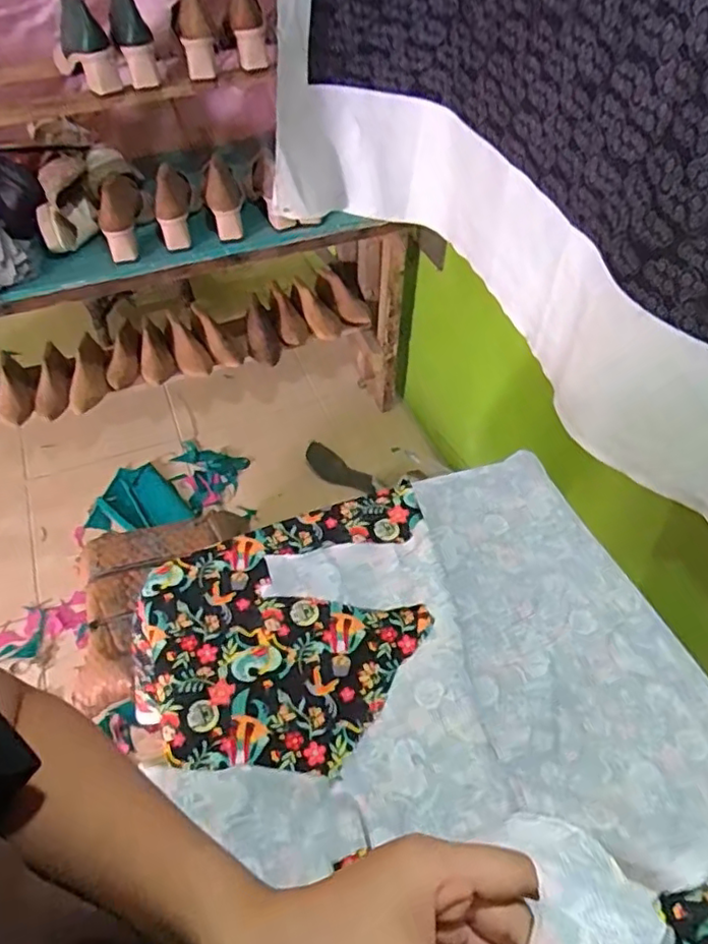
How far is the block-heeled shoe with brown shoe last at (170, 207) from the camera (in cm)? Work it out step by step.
Opposite edges: (170, 165), (170, 251)
True span: about 16.3 cm
Span in the image = 251 - 165 = 86 px
Focal length: about 630 px
Depth = focal length * true span / span in the image = 630 * 16.3 / 86 = 119.4 cm
